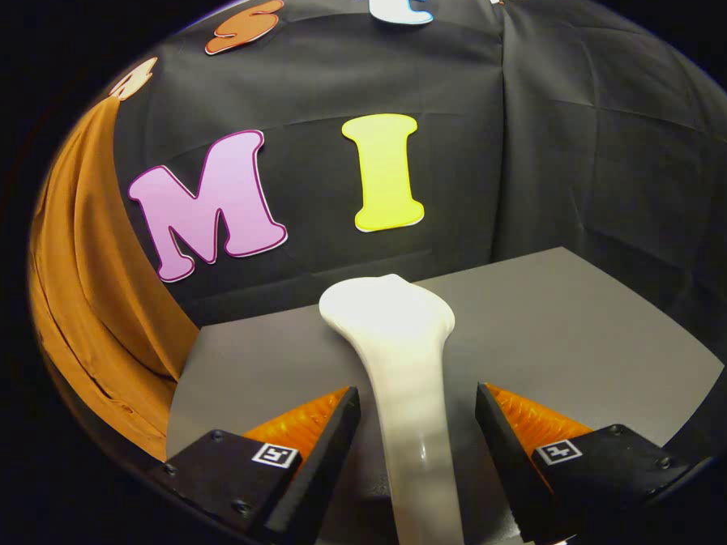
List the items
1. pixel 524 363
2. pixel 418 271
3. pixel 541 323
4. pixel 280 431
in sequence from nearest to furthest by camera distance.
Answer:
pixel 280 431
pixel 524 363
pixel 541 323
pixel 418 271

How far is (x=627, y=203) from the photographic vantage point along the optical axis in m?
0.343

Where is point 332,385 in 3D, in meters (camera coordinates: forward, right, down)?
(0.202, -0.030, 0.107)

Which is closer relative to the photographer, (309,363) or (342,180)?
(309,363)

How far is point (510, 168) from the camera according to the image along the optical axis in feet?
2.047

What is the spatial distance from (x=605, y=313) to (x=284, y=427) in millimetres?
281

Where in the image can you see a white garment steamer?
(412, 398)

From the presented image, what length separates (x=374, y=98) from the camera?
0.481 m

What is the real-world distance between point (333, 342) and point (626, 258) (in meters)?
0.645

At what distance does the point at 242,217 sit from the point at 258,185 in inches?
3.41

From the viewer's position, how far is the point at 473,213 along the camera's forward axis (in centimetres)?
69.3

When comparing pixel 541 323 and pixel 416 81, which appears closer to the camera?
pixel 541 323

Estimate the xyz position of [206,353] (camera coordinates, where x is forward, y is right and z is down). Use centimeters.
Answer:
(24.5, -18.1, 9.8)

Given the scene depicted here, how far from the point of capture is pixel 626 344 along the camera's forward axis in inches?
5.27

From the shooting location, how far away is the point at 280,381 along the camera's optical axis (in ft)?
0.685

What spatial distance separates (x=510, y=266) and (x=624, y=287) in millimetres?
151

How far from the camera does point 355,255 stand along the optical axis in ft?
2.189

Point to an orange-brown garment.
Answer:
(96,300)

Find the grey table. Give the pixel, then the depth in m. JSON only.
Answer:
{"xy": [583, 341], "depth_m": 0.158}

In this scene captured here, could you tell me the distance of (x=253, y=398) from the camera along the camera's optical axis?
0.195m
